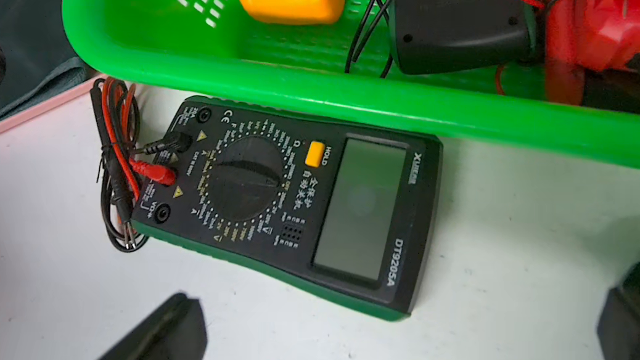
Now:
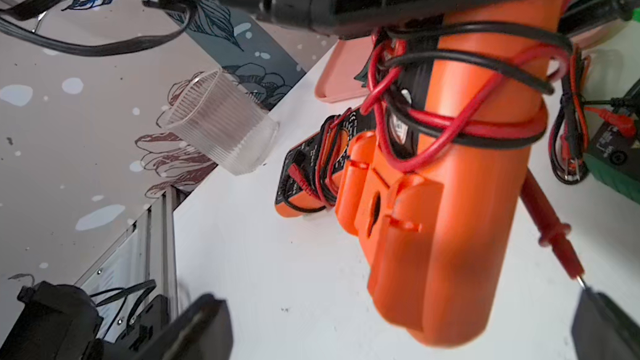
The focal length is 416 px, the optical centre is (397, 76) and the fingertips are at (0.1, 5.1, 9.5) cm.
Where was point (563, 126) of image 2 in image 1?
[114, 188]
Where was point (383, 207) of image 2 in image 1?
out of view
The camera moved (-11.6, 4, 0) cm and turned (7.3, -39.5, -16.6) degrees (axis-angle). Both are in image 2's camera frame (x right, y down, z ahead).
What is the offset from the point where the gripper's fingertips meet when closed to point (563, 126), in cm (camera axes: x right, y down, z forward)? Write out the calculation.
Same point in image 1: (114, 188)
Lens distortion: small
Without the rotation = (114, 188) rotated by (-7.3, 39.5, 16.6) degrees = (406, 186)
Shift in x = 406 - 563 = -157 px
Pixels from centre = 406 - 397 = 9 px
Depth = (focal length * move right - pixels from centre * move ahead) / shift = (416 * (-11.6) - 9 * 0) / (-157) = (-4825.6 - 0) / (-157) = -4825.6 / (-157) = 30.7 cm
Right of the camera: about 12.3 cm
Down from the camera: about 3.4 cm
Offset = (right, down, depth) - fingertips = (12.3, 3.4, 30.7) - (0.1, 5.1, 9.5) = (12.2, -1.7, 21.2) cm
Between the fingers? no
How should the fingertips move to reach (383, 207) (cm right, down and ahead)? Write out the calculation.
Same point in image 1: out of view, so can't triangulate
Depth: about 13.9 cm
Right of the camera: about -0.4 cm
Down from the camera: about 4.1 cm
Offset = (right, down, depth) - fingertips = (-0.4, 4.1, 13.9) - (0.1, 5.1, 9.5) = (-0.5, -1.0, 4.4) cm
Between the fingers? no
